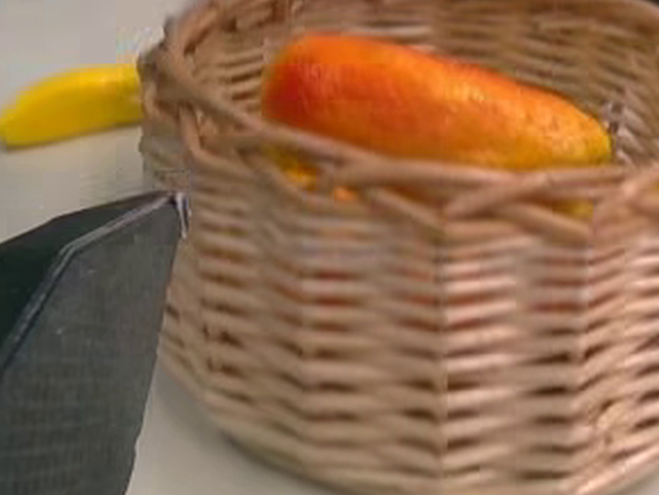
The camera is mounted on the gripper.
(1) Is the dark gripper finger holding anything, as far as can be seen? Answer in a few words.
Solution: Nothing visible
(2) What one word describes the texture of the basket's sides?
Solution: Woven
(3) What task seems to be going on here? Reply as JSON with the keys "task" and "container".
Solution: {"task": "putting produce in or taking it out of a container", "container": "basket"}
(4) So which is further, the point at (x=551, y=446) or the point at (x=78, y=346)?
Solution: The point at (x=551, y=446).
(5) the basket at (x=466, y=312) further from lens than the point at (x=337, y=44)
Answer yes or no.
Solution: No.
